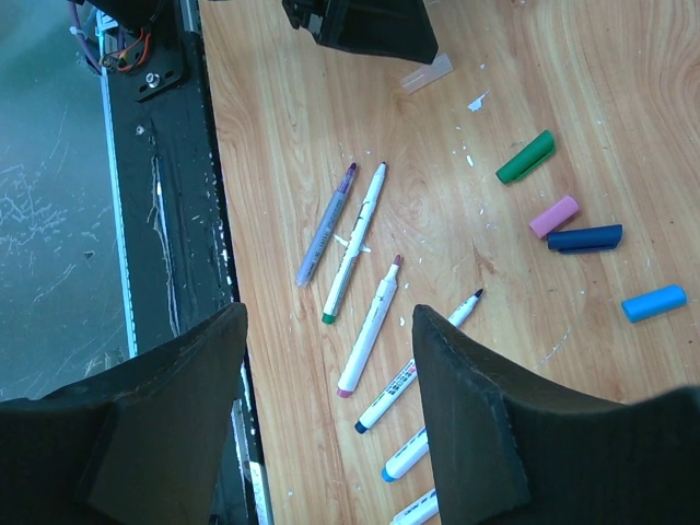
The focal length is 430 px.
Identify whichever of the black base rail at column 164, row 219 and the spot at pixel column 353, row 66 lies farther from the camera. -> the black base rail at column 164, row 219
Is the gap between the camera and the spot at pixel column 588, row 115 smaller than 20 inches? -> yes
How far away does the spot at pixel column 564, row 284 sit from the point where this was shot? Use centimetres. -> 27.3 centimetres
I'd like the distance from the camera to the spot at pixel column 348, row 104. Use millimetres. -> 346 millimetres
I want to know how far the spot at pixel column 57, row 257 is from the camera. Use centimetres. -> 46.3 centimetres
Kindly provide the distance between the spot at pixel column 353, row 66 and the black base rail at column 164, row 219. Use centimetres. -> 22.5 centimetres
